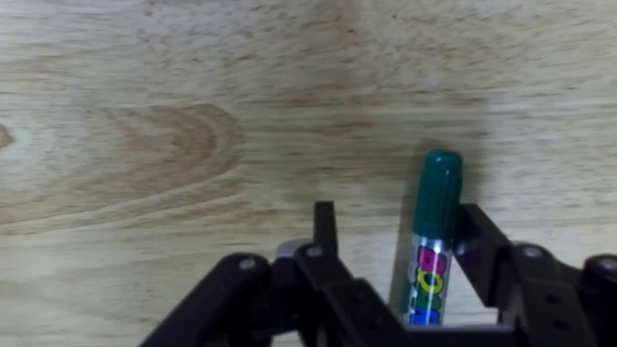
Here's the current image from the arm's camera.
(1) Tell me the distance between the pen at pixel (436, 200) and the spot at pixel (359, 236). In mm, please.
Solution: 37
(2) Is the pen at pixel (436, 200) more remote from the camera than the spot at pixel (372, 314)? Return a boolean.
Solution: True
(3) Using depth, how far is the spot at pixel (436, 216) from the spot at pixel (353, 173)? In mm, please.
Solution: 37
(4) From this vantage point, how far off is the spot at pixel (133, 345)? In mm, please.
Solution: 202
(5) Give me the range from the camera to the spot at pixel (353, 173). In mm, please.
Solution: 182
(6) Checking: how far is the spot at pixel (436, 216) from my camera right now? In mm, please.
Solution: 169
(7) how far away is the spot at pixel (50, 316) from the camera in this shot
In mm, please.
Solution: 201
